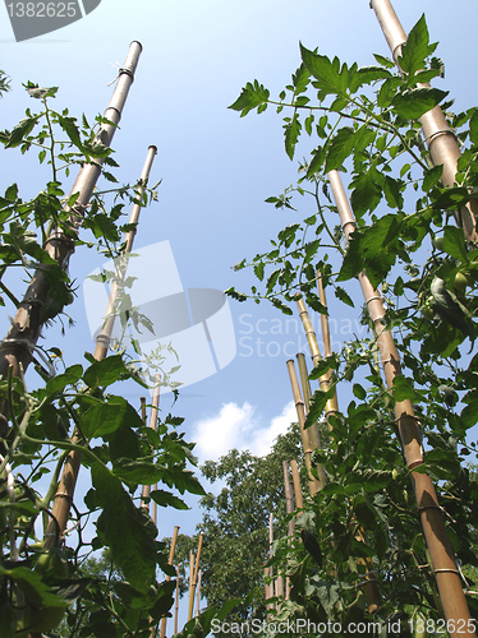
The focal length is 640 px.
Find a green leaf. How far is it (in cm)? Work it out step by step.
Position in the image: (124, 530)
Edges: (97, 463), (147, 590)
Span in the image = √((147 - 97)² + (590 - 463)²) = 136 px
Actual span ≈ 9.8 cm
Depth = focal length · actual span / span in the image = 640 · 9.8 / 136 = 46.1 cm
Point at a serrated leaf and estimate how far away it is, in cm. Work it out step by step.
Position in the image: (417, 101)
Edges: (394, 109), (447, 92)
Span in the image = √((447 - 394)² + (109 - 92)²) = 56 px
Actual span ≈ 5.1 cm
Depth = focal length · actual span / span in the image = 640 · 5.1 / 56 = 58.3 cm
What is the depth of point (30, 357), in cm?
58.7
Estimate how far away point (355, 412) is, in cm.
75.0
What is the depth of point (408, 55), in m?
0.58
